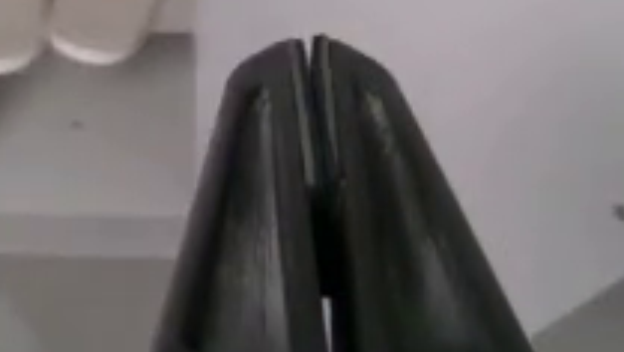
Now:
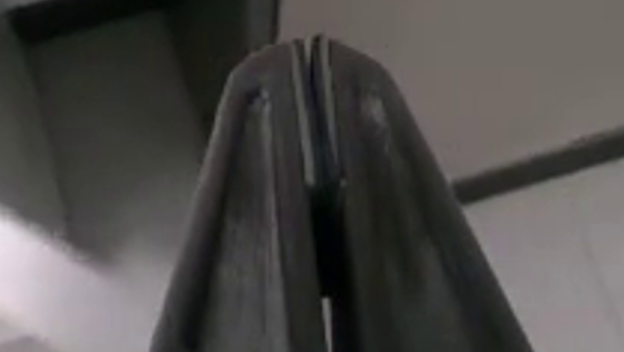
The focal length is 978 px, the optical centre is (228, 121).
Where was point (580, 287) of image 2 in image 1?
out of view
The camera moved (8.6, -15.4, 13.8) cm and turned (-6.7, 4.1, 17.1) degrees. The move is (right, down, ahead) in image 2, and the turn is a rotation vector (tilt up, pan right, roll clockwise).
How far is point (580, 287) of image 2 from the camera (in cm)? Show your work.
Same point in image 1: out of view, so can't triangulate
Depth ~ 99.4 cm
